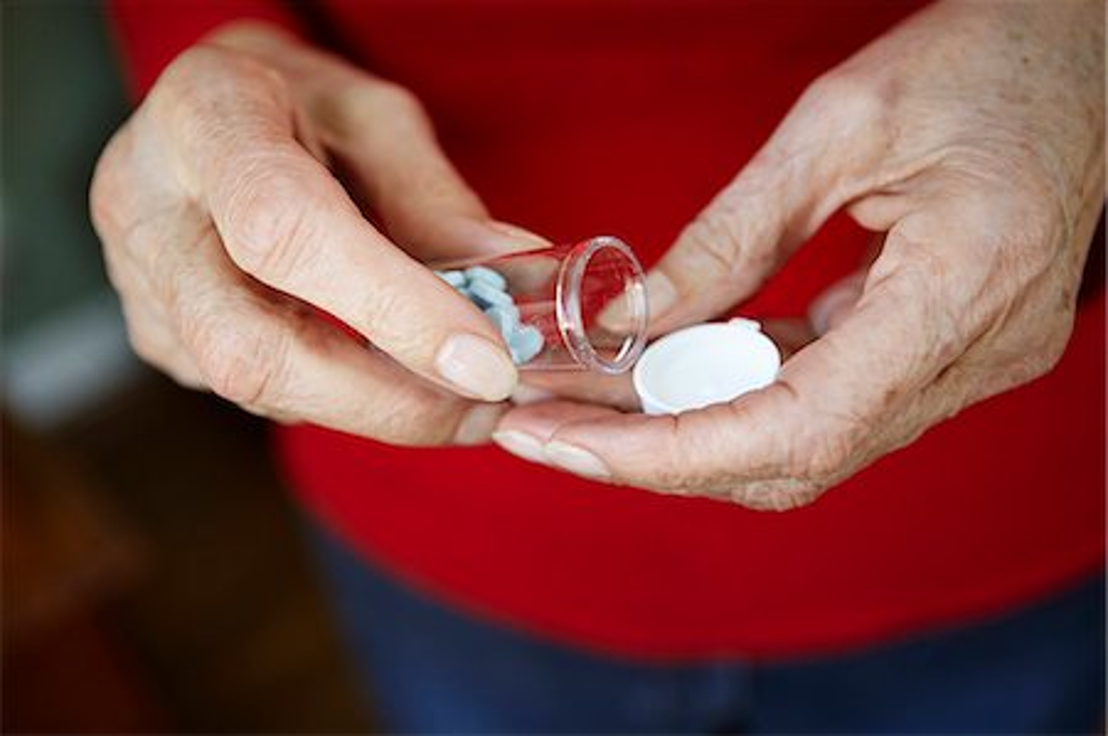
What's the camera depth reading for the clear plastic pill bottle? Measure in metres. Answer in a sentence.
The distance between the camera and the clear plastic pill bottle comes out to 0.419 metres.
please estimate depth for the white bottle cap
Measure in metres. Answer in a sentence.
The white bottle cap is at a depth of 0.433 metres.
For the log: distance between the white bottle cap at (705, 365) and the clear plastic pill bottle at (562, 304)? Measure in metres. Answer in a sentence.
The straight-line distance between the white bottle cap at (705, 365) and the clear plastic pill bottle at (562, 304) is 0.034 metres.
How much distance separates the camera from the spot at (429, 200)? Measure in metres. Answer in a sentence.
From where the picture was taken, the spot at (429, 200) is about 0.426 metres away.
Depth reading at the spot at (505, 185)? Measure in metres. Answer in a sentence.
The camera sees the spot at (505, 185) at a depth of 0.487 metres.
Need depth of the spot at (919, 97) from the camera. Measure in metres. Answer in a sentence.
The distance between the lens and the spot at (919, 97) is 0.410 metres.
what depth is the spot at (648, 464) at
Measure in metres. Answer in a sentence.
The spot at (648, 464) lies at roughly 0.396 metres from the camera.
